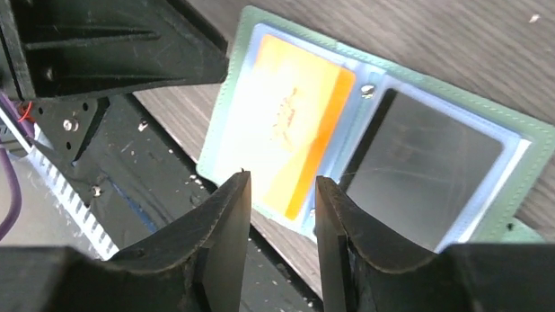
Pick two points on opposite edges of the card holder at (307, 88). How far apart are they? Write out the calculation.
Actual size ≈ 15.8 cm
Edges: (218, 97), (513, 213)
Size in pixels = √((513 - 218)² + (213 - 97)²) = 317 px
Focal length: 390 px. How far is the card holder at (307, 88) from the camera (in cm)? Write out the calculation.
Depth = focal length · actual size / size in pixels = 390 · 15.8 / 317 = 19.4 cm
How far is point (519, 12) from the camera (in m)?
0.153
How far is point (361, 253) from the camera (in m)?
0.073
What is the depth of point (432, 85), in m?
0.169
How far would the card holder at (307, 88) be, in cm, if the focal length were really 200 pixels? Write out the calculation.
Depth = focal length · actual size / size in pixels = 200 · 15.8 / 317 = 10.0 cm
